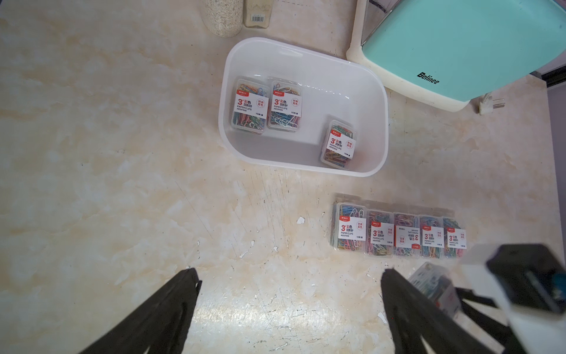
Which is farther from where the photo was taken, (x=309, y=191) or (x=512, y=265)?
(x=309, y=191)

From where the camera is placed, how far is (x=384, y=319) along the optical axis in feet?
1.06

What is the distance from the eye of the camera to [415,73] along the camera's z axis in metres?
0.34

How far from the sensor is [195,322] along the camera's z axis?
26.0cm

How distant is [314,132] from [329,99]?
6.6cm

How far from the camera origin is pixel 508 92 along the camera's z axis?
18.84 inches

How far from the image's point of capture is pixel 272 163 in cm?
24.6

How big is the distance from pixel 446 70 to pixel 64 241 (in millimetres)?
587

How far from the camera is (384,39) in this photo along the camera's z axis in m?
0.30

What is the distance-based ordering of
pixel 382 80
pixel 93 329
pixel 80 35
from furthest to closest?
pixel 382 80
pixel 80 35
pixel 93 329

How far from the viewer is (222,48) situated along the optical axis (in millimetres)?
318

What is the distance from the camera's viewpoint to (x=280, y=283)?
0.29m

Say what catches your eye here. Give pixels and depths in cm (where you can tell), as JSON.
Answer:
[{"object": "table", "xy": [122, 153], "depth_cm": 26.5}, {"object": "held case", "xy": [435, 286]}, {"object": "storage box", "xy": [384, 122], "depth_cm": 30.1}]

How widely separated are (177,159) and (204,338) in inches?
8.97

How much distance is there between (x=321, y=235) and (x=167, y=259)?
221 mm

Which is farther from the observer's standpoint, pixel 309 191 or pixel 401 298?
pixel 309 191

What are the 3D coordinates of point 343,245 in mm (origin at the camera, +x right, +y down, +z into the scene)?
(90, 107, 301)

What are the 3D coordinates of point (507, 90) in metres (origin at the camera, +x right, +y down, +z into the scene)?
(0.541, -0.182, 0.478)
